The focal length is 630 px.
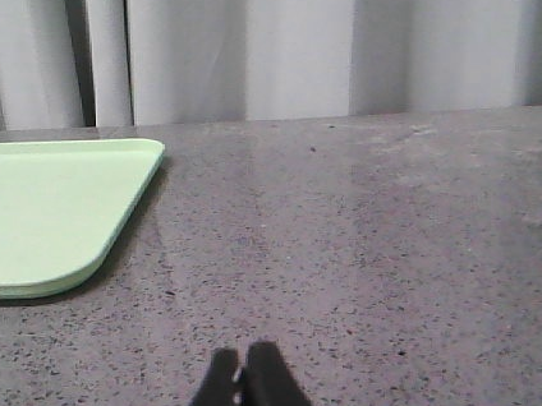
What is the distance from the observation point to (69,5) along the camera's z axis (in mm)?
648

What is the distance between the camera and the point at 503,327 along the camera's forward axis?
0.290 metres

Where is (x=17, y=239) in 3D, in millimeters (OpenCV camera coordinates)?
(-162, 23, 396)

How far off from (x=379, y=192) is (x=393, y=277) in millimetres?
128

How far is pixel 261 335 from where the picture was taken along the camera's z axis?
0.952 feet

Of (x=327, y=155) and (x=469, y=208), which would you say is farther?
(x=327, y=155)

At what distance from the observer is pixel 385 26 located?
635 mm

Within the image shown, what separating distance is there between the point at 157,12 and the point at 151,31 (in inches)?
0.77

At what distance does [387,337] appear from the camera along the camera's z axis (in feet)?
0.936

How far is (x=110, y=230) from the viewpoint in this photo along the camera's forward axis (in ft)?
1.230

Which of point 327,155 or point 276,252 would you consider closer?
point 276,252

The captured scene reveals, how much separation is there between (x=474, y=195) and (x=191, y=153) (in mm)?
248

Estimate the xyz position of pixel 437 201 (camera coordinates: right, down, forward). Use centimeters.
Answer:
(11.2, -0.1, 43.2)

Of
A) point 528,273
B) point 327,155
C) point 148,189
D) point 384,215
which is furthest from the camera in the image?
point 327,155

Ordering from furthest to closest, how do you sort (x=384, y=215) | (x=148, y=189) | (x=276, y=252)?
(x=148, y=189)
(x=384, y=215)
(x=276, y=252)

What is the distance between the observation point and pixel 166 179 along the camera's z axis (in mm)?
499

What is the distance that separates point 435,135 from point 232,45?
0.735 ft

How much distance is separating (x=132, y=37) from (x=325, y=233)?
13.86 inches

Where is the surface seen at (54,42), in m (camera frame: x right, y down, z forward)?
(-0.223, -0.165, 0.646)

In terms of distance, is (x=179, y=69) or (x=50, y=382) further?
(x=179, y=69)

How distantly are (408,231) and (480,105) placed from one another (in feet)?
1.065

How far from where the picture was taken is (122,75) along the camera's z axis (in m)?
0.656

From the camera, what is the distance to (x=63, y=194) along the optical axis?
0.471m
